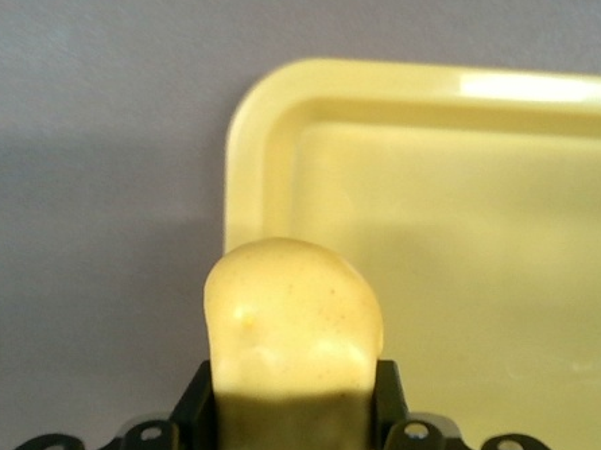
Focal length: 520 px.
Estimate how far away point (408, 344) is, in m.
0.250
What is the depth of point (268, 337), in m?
0.142
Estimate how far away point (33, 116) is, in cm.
23.1
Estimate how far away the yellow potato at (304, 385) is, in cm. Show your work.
Real size ≈ 4.4 cm
Endpoints: (213, 385), (372, 385)
Apparent size = 372 - 213 = 159 px
Depth = focal length * real size / apparent size = 520 * 4.4 / 159 = 14.4 cm
